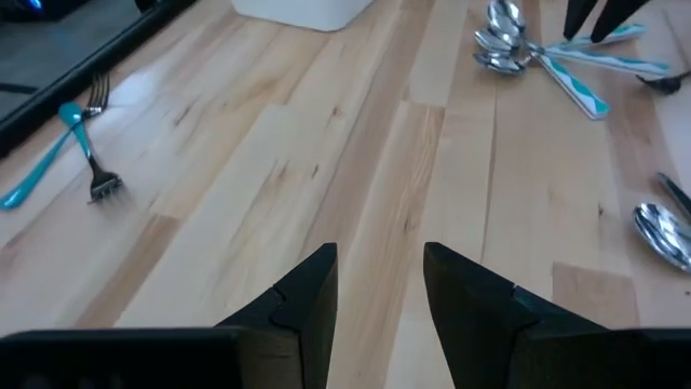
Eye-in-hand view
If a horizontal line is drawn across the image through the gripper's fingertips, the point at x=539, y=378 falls below it.
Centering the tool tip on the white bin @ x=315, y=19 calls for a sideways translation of 0.05 m left.
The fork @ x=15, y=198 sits 0.36 m from the gripper's fingertips.
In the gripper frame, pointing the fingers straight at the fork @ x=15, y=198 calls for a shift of 0.30 m left and 0.05 m down.
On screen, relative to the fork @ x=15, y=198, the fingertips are lower.
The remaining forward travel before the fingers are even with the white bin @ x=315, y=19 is 0.39 m.
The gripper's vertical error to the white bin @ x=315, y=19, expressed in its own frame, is 0.12 m up.
